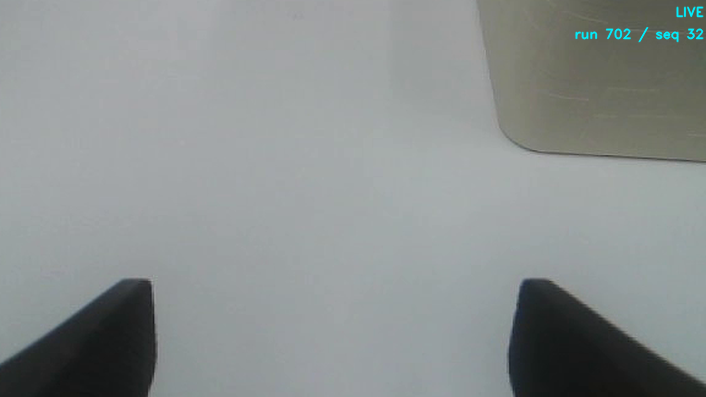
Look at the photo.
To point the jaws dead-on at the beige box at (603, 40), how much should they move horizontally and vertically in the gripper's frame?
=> 17 cm to the right; 1 cm up
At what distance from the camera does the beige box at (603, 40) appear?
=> 38 cm
